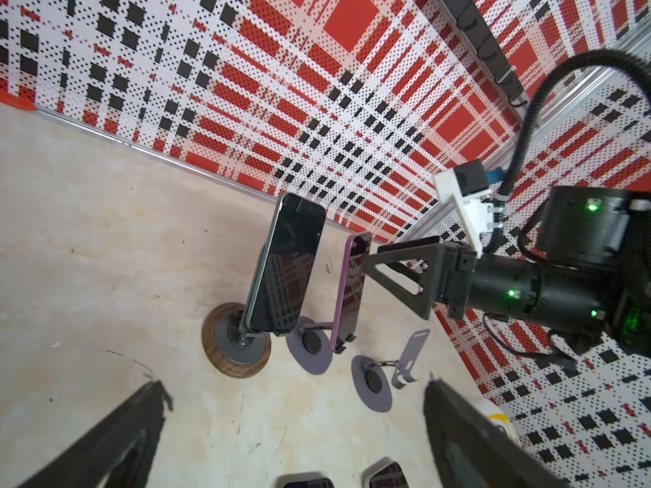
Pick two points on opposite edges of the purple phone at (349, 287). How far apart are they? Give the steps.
Physical size ≈ 14.9 cm
Edges: (339, 353), (359, 233)
Apparent size = sqrt((359 - 339)^2 + (353 - 233)^2) = 122 px
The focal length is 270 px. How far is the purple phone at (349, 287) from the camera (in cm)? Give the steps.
Depth = focal length * physical size / apparent size = 270 * 14.9 / 122 = 33.0 cm
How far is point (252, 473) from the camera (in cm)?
27.2
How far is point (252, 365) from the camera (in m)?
0.333
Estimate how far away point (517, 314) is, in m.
0.259
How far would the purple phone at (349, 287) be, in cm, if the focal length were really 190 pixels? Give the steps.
Depth = focal length * physical size / apparent size = 190 * 14.9 / 122 = 23.2 cm
